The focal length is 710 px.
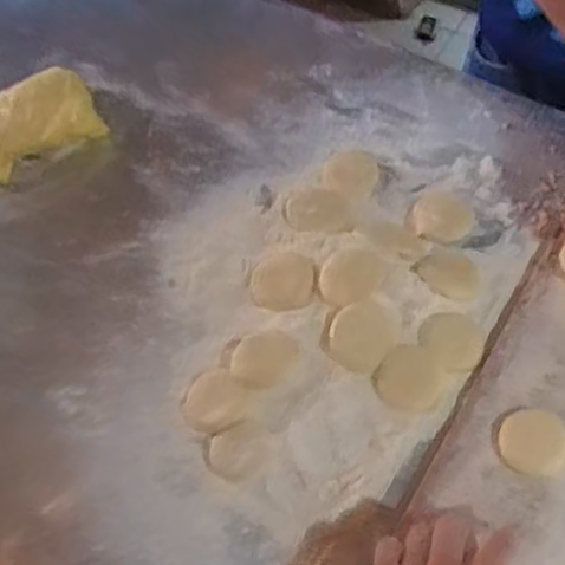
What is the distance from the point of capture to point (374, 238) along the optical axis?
61.9 cm

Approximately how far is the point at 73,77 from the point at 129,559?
1.540 ft

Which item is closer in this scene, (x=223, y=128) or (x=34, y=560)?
(x=34, y=560)

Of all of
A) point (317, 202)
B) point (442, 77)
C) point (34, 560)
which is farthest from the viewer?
point (442, 77)

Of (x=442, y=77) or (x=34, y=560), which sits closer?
(x=34, y=560)

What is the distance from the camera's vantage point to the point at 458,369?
540 mm

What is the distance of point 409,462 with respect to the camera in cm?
51.9

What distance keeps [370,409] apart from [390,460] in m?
0.043

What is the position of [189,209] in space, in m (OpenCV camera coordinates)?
(-0.078, -0.063, 0.703)

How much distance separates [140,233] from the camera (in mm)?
696

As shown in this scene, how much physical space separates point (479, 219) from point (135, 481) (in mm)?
360

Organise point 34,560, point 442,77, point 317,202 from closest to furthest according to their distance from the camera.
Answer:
point 34,560 < point 317,202 < point 442,77

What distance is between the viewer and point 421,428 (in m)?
0.529

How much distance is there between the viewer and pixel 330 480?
0.521 meters

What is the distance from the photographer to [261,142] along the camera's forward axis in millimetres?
724

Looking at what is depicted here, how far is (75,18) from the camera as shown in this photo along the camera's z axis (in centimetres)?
87.6

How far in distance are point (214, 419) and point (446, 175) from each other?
1.001 ft

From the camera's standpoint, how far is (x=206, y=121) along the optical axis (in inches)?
29.64

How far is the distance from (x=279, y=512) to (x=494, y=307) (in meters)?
0.240

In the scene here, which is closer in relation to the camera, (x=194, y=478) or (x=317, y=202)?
(x=194, y=478)

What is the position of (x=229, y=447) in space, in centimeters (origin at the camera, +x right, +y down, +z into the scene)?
(-3.7, 12.4, 54.2)

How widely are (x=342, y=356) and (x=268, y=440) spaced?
8.5cm

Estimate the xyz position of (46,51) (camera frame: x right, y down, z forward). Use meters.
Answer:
(-0.232, -0.233, 0.847)
